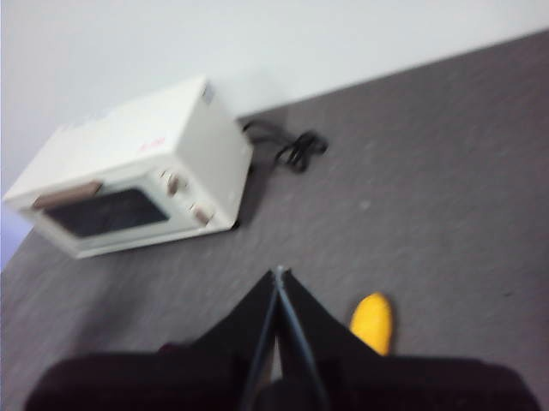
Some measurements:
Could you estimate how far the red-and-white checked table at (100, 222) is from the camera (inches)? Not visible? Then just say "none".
none
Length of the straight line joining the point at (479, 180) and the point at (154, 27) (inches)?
About 26.3 in
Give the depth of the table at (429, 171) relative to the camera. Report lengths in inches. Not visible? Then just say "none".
About 22.8 in
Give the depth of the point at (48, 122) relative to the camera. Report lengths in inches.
About 40.2 in
